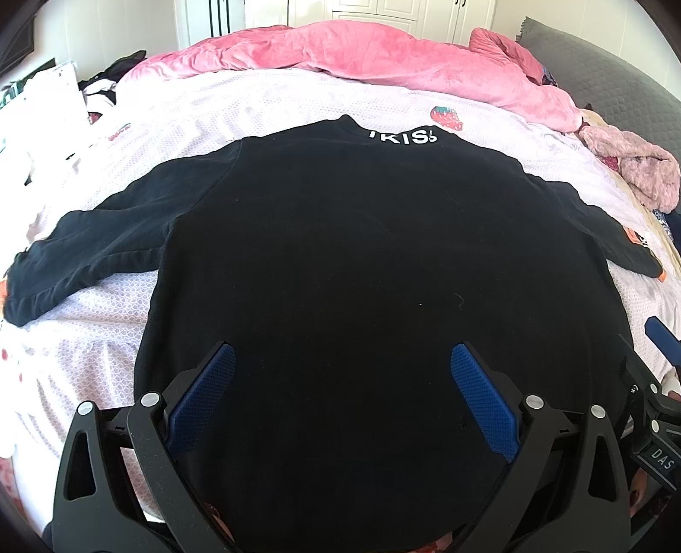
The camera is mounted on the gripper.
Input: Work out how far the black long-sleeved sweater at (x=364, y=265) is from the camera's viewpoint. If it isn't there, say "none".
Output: 17 cm
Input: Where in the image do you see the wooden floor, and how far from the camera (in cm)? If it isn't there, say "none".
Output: none
